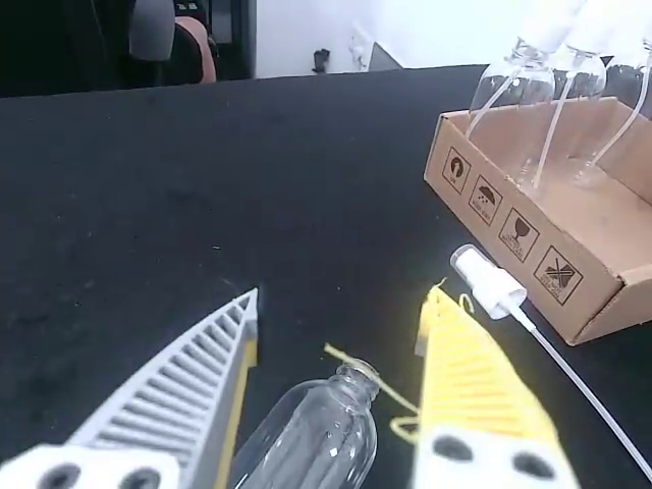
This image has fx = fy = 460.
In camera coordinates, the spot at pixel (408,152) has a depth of 41.9 cm.
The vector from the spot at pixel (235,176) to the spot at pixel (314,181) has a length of 6.4 cm.
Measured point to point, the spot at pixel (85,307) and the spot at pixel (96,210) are 9.4 cm apart.
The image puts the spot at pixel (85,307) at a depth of 26.7 cm.
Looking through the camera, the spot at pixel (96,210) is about 33.5 cm away.
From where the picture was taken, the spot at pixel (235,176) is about 37.6 cm away.
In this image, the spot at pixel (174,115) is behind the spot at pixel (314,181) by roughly 7.0 cm.
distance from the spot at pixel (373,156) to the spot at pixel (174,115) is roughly 19.5 cm
